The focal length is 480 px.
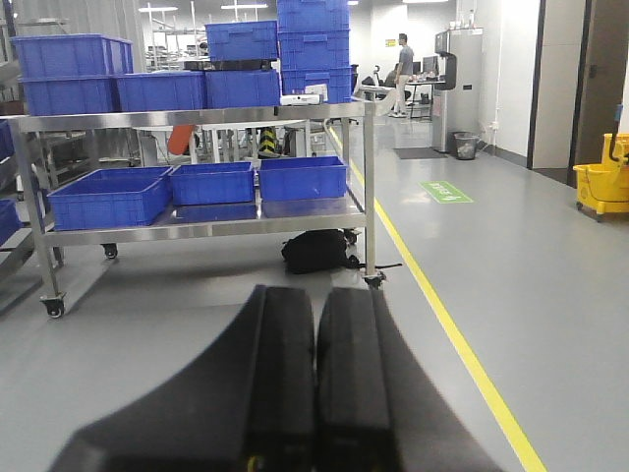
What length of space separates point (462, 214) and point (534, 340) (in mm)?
1565

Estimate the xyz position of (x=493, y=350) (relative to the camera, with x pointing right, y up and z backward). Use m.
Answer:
(0.673, -0.485, -1.752)

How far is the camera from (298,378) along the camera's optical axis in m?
0.08

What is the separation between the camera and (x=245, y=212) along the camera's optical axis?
2205mm

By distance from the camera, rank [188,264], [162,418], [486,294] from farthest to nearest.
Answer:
[188,264], [486,294], [162,418]

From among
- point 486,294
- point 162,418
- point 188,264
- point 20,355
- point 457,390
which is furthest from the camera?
point 188,264

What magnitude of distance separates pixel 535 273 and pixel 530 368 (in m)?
0.83

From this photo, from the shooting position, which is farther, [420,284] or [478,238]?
[478,238]

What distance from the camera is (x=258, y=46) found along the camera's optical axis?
2035mm

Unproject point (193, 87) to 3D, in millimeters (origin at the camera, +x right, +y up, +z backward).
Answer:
(-452, 516, -1965)

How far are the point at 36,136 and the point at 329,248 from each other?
160.6 cm

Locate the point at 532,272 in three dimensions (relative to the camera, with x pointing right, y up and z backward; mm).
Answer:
(1098, -281, -2376)

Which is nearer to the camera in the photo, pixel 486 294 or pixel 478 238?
pixel 486 294

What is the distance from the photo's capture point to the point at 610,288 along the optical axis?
7.182 feet

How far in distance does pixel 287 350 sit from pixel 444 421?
2.7cm

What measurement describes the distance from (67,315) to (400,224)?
6.434 feet

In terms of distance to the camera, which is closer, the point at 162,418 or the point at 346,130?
the point at 162,418

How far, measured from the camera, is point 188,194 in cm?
240.0

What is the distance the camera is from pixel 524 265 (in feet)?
8.06

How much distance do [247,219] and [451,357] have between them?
38.16 inches

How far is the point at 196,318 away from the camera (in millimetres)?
2054

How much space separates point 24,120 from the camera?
1.89 metres

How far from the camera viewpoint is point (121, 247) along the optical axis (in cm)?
293.9
